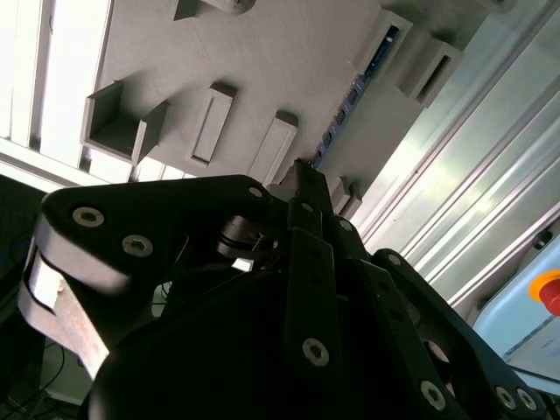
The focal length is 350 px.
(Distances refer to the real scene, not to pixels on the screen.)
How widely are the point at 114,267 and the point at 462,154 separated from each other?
0.850 ft

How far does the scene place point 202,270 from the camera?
102mm

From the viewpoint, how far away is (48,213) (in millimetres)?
71

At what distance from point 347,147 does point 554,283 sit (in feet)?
0.634

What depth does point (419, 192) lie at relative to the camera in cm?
27.6

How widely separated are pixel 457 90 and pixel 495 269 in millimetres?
175

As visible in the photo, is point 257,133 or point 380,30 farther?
point 257,133

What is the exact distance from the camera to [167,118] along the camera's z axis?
0.813 feet

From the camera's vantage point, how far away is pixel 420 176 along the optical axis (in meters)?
0.268

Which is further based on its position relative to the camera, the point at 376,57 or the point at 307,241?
the point at 376,57

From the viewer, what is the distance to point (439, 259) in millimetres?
311

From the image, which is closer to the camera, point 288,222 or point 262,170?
point 288,222

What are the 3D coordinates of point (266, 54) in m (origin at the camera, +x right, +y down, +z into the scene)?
(-0.008, -0.098, 0.221)

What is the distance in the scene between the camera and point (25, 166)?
28.3 cm

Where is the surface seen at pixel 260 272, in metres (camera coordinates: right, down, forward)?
(-0.005, 0.017, 0.089)

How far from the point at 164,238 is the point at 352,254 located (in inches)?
2.31

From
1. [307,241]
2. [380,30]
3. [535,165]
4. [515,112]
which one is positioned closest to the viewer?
[307,241]

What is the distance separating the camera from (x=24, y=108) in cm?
25.5

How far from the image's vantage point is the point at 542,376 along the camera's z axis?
346 millimetres

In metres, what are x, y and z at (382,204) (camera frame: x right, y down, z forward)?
(0.085, -0.003, 0.283)

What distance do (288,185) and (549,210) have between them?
0.818 ft

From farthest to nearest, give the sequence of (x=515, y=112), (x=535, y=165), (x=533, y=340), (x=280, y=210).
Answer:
1. (x=533, y=340)
2. (x=535, y=165)
3. (x=515, y=112)
4. (x=280, y=210)

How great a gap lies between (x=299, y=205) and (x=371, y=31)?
14.3cm
